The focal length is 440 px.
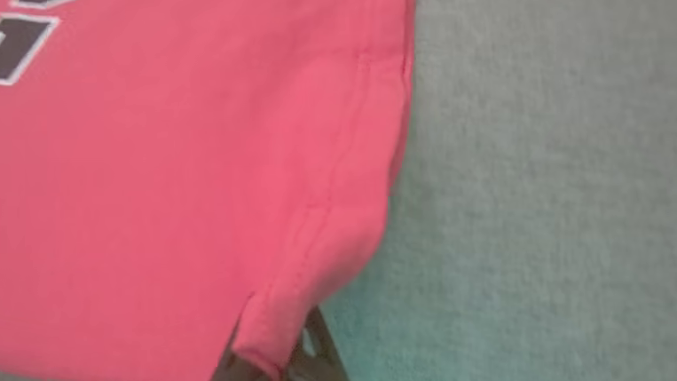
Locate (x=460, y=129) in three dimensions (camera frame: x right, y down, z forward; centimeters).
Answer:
(4.4, -2.1, 17.4)

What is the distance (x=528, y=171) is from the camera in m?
0.168

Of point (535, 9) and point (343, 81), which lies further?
point (535, 9)

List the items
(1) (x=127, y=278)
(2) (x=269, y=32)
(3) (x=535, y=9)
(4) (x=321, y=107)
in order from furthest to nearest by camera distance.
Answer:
(3) (x=535, y=9)
(2) (x=269, y=32)
(4) (x=321, y=107)
(1) (x=127, y=278)

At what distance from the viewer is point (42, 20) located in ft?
0.595

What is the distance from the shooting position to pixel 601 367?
14.0 centimetres

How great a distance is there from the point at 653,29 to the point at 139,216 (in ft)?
0.716

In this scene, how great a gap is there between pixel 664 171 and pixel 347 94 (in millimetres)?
116

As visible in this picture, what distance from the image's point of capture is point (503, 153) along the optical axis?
0.171 m

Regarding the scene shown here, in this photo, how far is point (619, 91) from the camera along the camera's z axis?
0.619 ft

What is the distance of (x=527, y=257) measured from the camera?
15.3cm

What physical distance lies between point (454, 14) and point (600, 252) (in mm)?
110

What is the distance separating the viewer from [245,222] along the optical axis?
14.0cm

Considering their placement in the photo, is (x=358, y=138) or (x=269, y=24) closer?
(x=358, y=138)

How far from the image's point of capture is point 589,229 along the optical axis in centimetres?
16.0

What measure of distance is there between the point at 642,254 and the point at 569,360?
4.6 cm

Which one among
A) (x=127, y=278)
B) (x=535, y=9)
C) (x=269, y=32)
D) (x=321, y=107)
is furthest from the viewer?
(x=535, y=9)

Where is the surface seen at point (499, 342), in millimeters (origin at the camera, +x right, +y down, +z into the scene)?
(51, 48, 140)

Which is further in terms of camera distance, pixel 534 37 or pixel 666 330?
pixel 534 37

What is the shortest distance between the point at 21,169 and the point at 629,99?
0.750 ft

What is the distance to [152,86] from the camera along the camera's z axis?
0.547 feet

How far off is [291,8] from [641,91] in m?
0.139

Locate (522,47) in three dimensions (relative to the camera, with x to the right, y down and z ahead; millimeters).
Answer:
(72, -55, 196)
